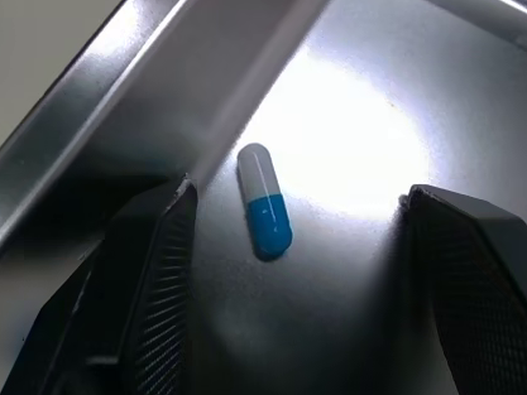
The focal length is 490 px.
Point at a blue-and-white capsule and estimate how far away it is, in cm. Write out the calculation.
Location: (271, 231)
Opposite edges: (250, 144), (277, 257)
Apparent size = √((277 − 250)² + (257 − 144)²) = 116 px
Physical size ≈ 2.4 cm
Distance = focal length × physical size / apparent size = 490 × 2.4 / 116 = 10.1 cm
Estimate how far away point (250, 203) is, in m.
0.099
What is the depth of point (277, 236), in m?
0.097
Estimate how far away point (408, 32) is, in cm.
11.8
